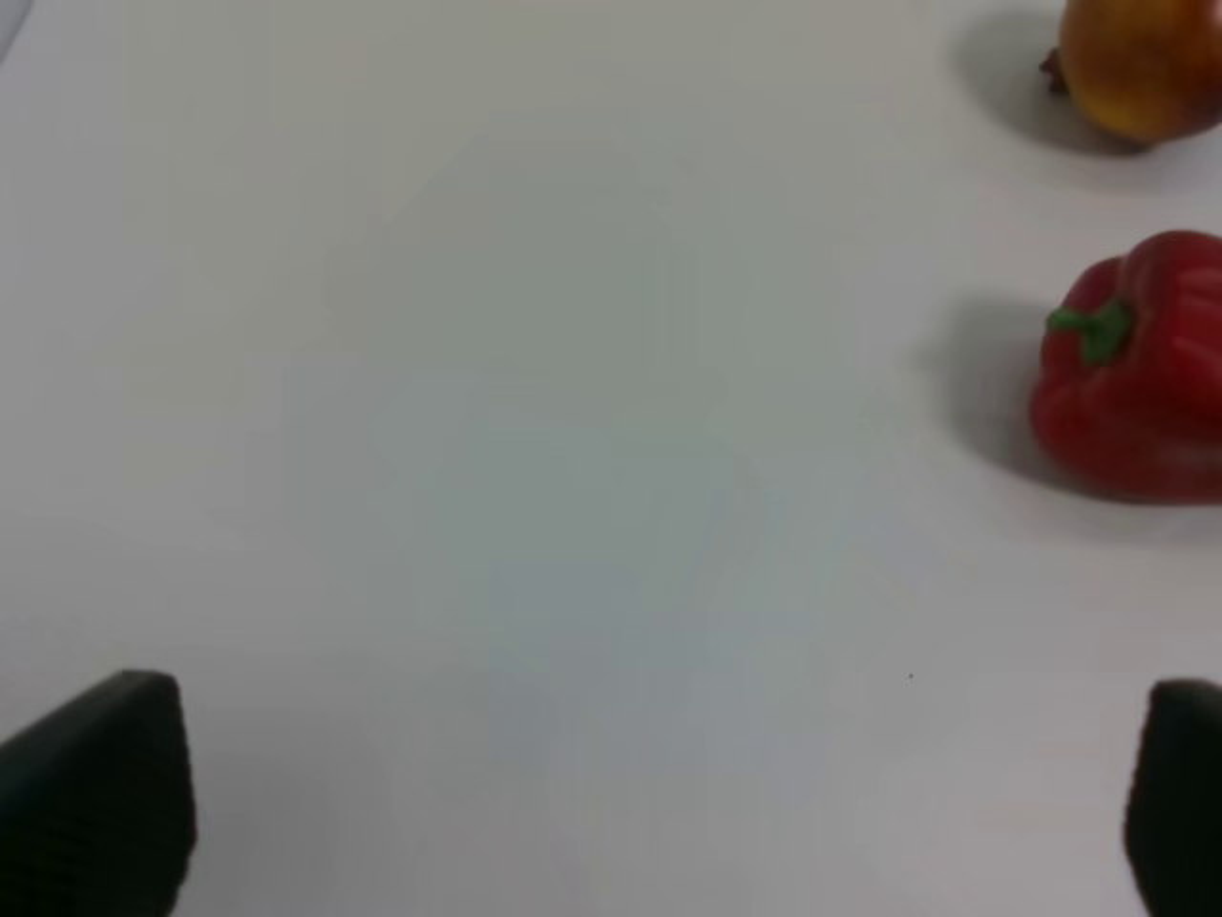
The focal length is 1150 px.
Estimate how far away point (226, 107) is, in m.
0.409
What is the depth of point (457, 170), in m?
0.401
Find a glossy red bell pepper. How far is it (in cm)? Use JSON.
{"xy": [1127, 402], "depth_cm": 31.0}
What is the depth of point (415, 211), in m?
0.392
